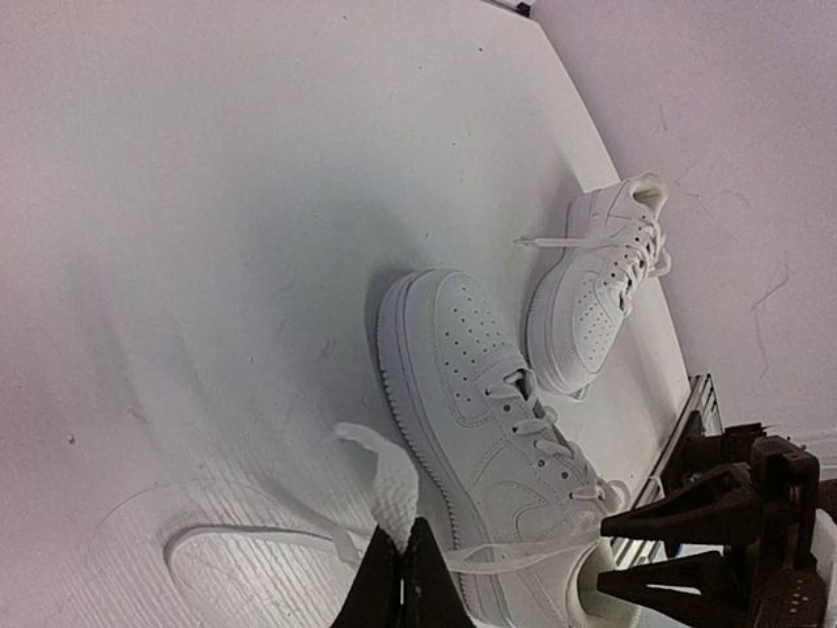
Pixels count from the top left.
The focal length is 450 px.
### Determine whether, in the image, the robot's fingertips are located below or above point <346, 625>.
In the image, the robot's fingertips are above point <346, 625>.

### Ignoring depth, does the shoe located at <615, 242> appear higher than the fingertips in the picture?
Yes.

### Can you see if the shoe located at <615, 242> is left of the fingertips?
no

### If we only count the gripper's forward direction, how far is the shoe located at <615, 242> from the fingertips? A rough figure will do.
The shoe located at <615, 242>: 0.32m.

